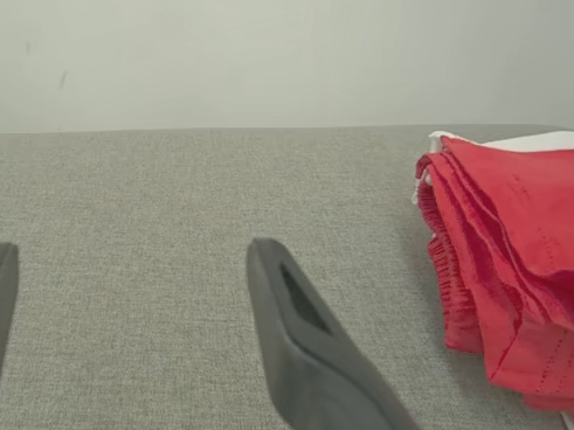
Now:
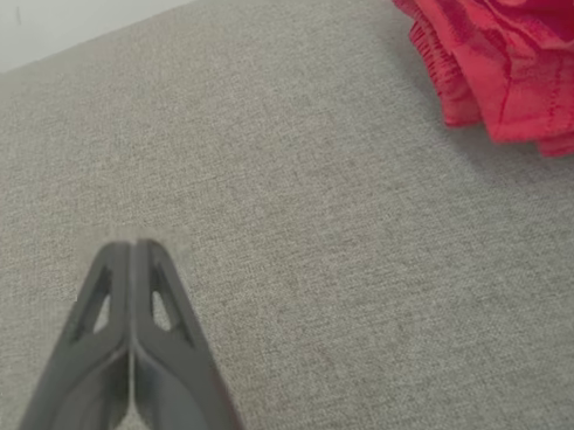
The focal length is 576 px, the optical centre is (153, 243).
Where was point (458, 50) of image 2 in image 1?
[476, 289]
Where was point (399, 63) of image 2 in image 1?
[412, 265]
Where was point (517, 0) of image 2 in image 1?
[540, 270]
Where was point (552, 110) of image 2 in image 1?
[545, 373]
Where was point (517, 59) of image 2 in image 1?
[528, 321]
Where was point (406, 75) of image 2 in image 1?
[416, 279]
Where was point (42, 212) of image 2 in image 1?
[54, 298]
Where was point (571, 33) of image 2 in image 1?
out of view
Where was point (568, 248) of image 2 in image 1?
out of view
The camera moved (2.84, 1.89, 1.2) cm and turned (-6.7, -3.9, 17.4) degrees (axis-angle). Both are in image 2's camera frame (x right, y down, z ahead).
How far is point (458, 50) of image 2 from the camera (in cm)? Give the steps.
Match in image 1: (476, 289)
Lens distortion: small
Corrected for the turn = (476, 289) rotated by (6.7, 3.9, -17.4) degrees = (520, 113)
Disparity in y = 113 - 50 = 63 px
Pixels from centre = 113 - 243 = -130 px
Depth = (focal length · move down - pixels from centre · move ahead) / disparity = (576 · 1.89 - (-130) · 1.2) / 63 = (1088.64 - (-156)) / 63 = 1244.64 / 63 = 19.8 cm
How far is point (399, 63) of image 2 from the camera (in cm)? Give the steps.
Match in image 1: (412, 265)
Lens distortion: small
Corrected for the turn = (412, 265) rotated by (6.7, 3.9, -17.4) degrees = (447, 110)
Disparity in x = 447 - 399 = 48 px
Pixels from centre = 447 - 153 = 294 px
Depth = (focal length · move right - pixels from centre · move ahead) / disparity = (576 · 2.84 - 294 · 1.2) / 48 = (1635.84 - 352.8) / 48 = 1283.04 / 48 = 26.7 cm
